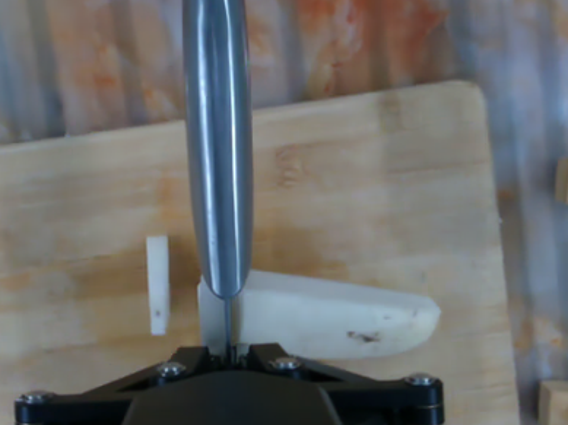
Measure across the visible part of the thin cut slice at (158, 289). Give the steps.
True size ≈ 4.6 cm
Edge pixels: (157, 237), (160, 335)
Size in pixels = sqrt((160 - 157)^2 + (335 - 237)^2) = 98 px
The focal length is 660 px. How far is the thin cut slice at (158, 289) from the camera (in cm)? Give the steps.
Distance from the camera = focal length * true size / size in pixels = 660 * 4.6 / 98 = 31.0 cm
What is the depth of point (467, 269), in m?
0.313
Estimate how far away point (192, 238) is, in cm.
31.3
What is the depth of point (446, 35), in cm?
31.8
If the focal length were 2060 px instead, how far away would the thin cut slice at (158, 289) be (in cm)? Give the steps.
Distance from the camera = focal length * true size / size in pixels = 2060 * 4.6 / 98 = 96.7 cm
